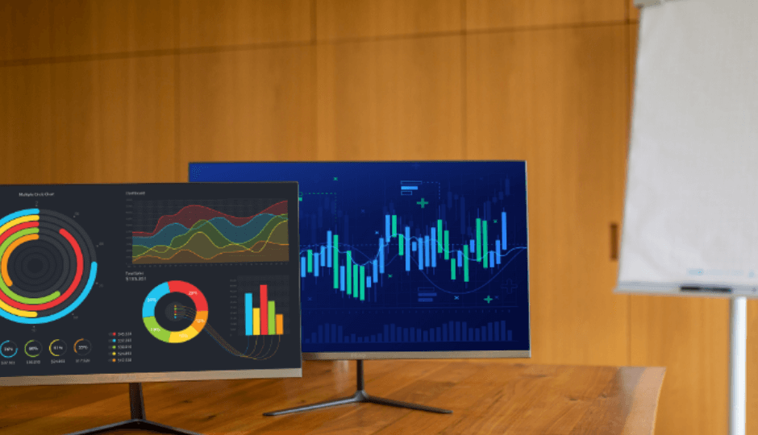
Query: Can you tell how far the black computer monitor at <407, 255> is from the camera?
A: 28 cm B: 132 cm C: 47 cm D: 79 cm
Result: B
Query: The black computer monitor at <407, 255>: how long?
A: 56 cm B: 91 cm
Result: A
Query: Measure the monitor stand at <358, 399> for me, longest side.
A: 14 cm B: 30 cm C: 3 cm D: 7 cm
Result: B
